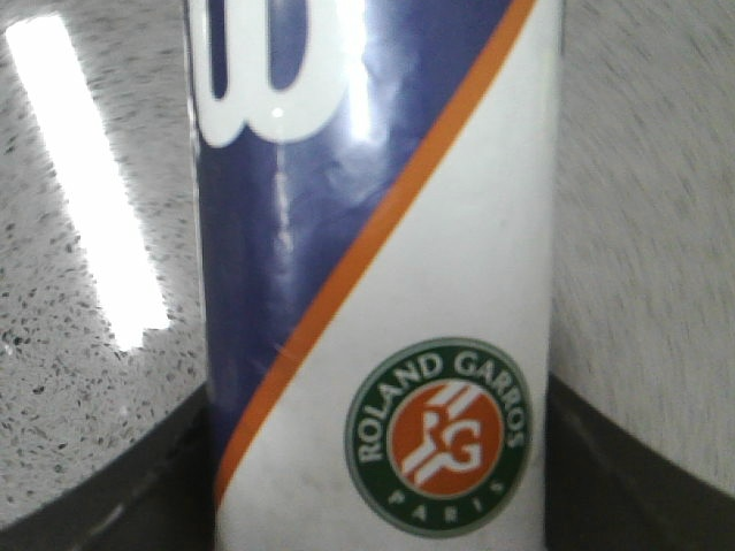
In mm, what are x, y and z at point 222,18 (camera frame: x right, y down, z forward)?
(-20, -35, 77)

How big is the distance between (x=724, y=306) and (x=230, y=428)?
0.738ft

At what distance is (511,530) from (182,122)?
157 mm

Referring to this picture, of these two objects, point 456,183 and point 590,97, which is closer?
point 456,183

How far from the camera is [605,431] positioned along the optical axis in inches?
3.47

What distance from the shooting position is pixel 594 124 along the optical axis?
21.9 cm

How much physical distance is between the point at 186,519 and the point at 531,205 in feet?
0.232

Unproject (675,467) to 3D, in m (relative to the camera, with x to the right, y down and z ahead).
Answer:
(0.042, 0.026, 0.079)

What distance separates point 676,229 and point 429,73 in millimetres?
195

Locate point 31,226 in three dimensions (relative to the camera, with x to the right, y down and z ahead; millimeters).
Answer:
(-106, -16, 179)

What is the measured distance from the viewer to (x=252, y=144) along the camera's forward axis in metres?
0.077

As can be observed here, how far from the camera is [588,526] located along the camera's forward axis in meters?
0.084

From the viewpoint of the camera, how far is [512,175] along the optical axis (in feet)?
0.264

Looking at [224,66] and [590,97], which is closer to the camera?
[224,66]

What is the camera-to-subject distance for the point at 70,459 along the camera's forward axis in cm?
18.6

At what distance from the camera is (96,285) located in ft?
0.605

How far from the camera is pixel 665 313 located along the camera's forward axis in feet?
0.758

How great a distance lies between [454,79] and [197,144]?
4.1 centimetres

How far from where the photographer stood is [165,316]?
189 millimetres

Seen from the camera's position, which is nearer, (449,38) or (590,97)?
(449,38)

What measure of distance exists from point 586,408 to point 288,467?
0.164 ft
